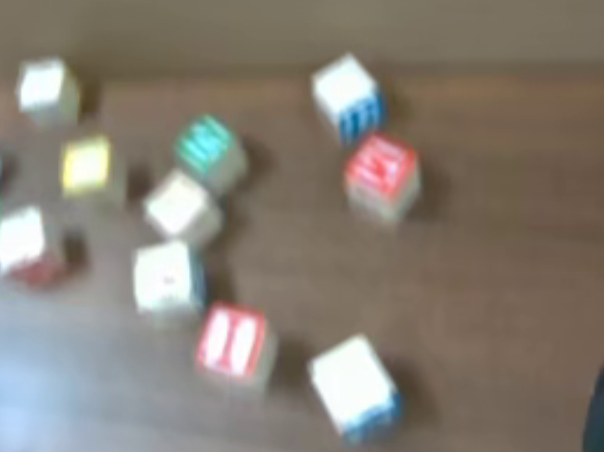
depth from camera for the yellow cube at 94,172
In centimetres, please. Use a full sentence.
The yellow cube at 94,172 sits 46.6 centimetres from the camera.

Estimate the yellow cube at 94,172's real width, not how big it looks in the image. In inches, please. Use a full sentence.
Side to side, the width of the yellow cube at 94,172 is about 1.5 inches.

